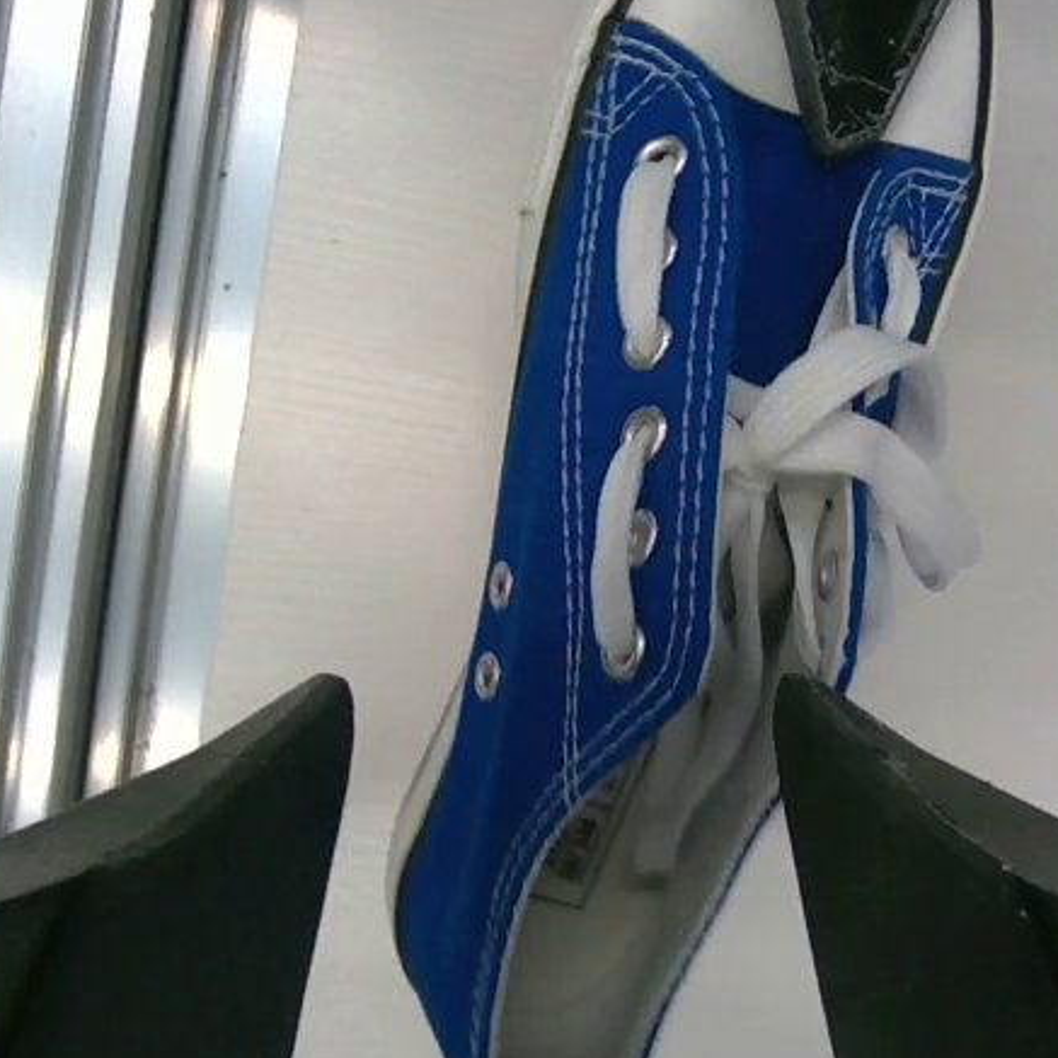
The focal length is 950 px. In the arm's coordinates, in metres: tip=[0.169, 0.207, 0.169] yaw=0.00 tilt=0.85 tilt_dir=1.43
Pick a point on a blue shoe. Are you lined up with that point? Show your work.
Blue shoe: pixel (722, 446)
Spot straight below the gripper: (550, 690)
Offset right in the picture ≈ 0.026 m
Offset up in the picture ≈ 0.040 m
Picture right, in the arm's axes = (cos(yaw), sin(yaw)) = (cos(0.00), sin(0.00)) = (1.000, 0.000)
Picture up, in the arm's axes = (-sin(yaw), cos(yaw)) = (0.000, 1.000)
Move = offset right × picture right + offset up × picture up = 0.026 × (1.000, 0.000) + 0.040 × (0.000, 1.000) = (0.026, 0.040) m
Target = tip + move = (0.169, 0.207) + (0.026, 0.040) = (0.195, 0.247) m
Distance to move = √(0.026² + 0.040²) = 0.048 m
Lined up (within 0.02 m)? 0.048 ≥ 0.02, so no
